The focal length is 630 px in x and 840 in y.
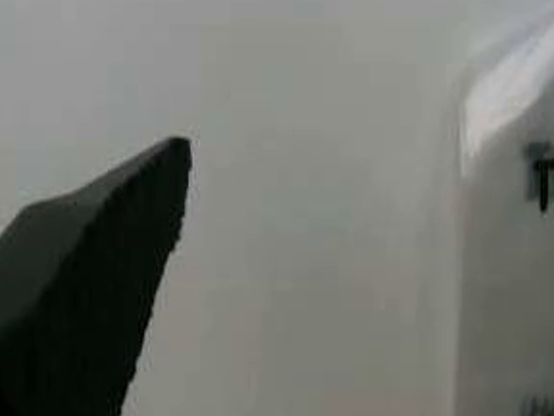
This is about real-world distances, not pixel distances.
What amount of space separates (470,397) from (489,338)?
3.7cm

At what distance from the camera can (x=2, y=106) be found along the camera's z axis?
49.5 cm

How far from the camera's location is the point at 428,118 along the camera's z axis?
1.493 feet

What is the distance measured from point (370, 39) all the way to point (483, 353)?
0.631 feet

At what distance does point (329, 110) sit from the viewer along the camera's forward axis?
1.523ft

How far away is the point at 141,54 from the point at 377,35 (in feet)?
0.572

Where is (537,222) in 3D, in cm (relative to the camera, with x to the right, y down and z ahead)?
(18.9, 0.8, 42.7)

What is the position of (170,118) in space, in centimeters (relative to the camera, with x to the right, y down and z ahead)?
(-7.6, -5.1, 48.1)

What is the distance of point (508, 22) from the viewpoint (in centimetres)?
43.7

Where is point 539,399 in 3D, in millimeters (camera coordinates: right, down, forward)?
(198, 108, 449)

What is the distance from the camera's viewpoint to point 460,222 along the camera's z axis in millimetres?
427

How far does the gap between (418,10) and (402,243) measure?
0.435 feet

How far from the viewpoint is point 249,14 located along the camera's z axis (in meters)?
0.461

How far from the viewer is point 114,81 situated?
0.481m

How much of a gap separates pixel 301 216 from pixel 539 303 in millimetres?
185

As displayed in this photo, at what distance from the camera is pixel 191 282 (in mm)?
498

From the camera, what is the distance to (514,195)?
423 mm

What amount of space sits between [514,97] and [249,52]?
0.194 m
